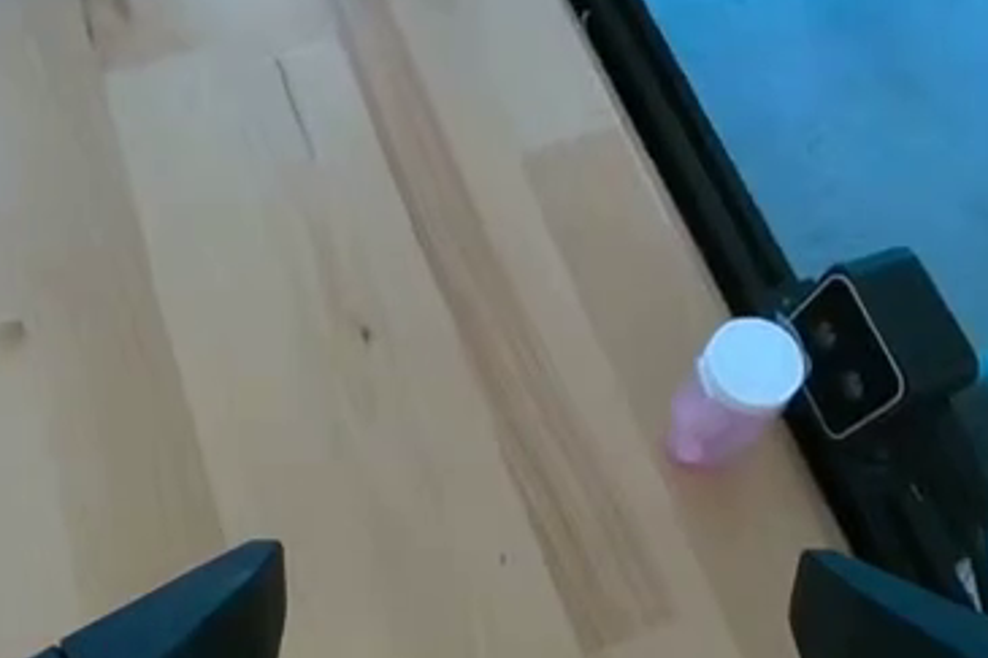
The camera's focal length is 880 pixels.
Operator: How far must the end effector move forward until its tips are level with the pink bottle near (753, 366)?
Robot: ~13.4 centimeters
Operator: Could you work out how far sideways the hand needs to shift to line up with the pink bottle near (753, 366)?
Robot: Right 6.9 centimeters
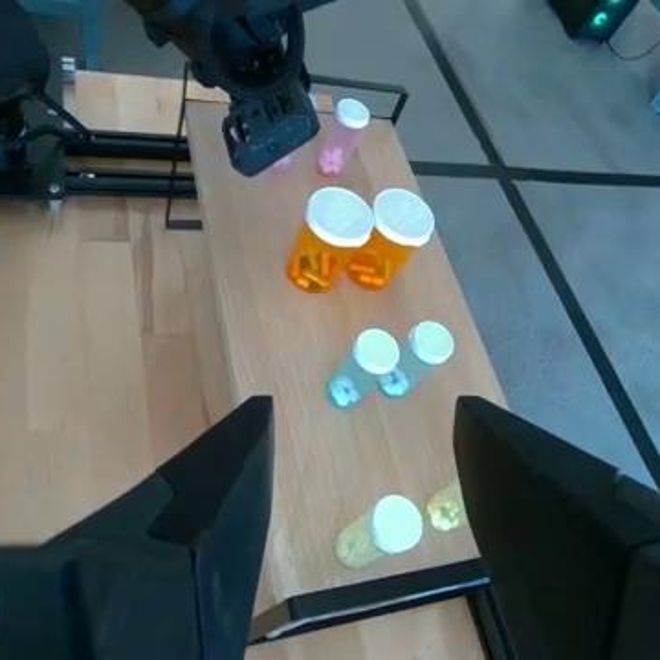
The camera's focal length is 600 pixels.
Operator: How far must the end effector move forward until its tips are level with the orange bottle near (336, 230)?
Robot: ~28.7 centimeters
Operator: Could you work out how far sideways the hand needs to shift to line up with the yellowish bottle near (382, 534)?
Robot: Right 2.8 centimeters
